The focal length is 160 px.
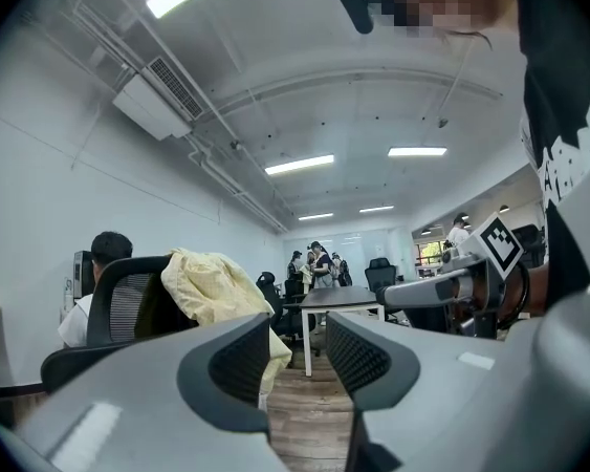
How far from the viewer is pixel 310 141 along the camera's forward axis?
10.034ft

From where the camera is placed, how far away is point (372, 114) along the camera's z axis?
7.742ft

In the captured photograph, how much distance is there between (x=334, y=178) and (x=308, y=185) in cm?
84.2

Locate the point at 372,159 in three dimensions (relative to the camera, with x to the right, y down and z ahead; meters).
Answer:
(2.049, -2.018, 3.714)

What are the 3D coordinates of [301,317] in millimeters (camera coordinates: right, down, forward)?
(71, 936, 1706)

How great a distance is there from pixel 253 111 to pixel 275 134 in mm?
675

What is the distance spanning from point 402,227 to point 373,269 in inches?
174.75

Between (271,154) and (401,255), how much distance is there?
587.1cm

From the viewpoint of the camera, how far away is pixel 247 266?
4226 mm

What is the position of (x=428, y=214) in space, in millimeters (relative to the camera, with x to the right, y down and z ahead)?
(4823, -781, 4727)

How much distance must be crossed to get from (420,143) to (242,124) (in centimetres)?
388.7

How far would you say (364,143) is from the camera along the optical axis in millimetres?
3127

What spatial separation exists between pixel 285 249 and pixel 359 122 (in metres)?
5.120

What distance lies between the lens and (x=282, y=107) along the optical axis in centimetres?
220.9

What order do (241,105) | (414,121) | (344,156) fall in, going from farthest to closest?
(344,156), (414,121), (241,105)

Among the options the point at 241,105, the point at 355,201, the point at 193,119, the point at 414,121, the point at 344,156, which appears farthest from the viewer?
the point at 355,201

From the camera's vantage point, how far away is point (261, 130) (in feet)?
8.708

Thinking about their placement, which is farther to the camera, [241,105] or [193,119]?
[241,105]

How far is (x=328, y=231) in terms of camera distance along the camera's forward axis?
20.503 feet

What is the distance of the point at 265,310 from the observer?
1.191 feet

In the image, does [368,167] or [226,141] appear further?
[368,167]

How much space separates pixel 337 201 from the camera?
616.7 cm

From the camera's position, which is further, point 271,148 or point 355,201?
point 355,201
